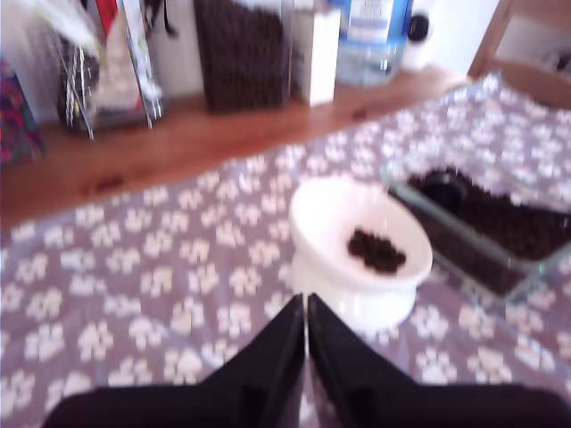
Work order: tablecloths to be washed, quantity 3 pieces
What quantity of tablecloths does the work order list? The work order lists 3 pieces.
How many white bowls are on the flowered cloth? There is one white bowl on the cloth.
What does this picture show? A blurry view of a table with a flowered cloth, holding a white bowl and a clear dish that each contain something dark, with a dark gripper at the bottom edge.
Depth reading at the bowl at (357, 254)? In cm, please. around 36.8 cm
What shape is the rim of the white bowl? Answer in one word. Round
Depth check: is point (193, 354) in front of point (532, 201) from the camera's point of view? Return a boolean. true
